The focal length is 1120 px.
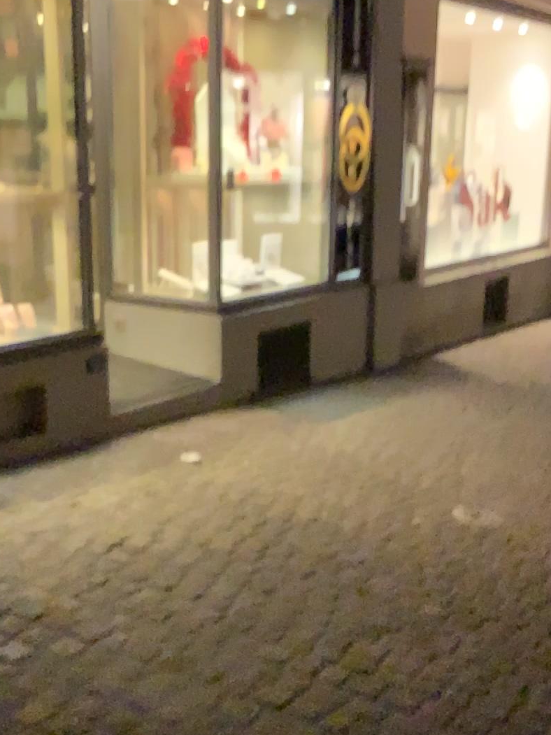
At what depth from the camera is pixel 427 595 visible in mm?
3747

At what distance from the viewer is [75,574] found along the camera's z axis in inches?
145

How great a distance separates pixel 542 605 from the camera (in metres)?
3.75

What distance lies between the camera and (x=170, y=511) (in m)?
4.35

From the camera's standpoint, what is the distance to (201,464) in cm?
498

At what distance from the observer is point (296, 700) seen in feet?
9.65
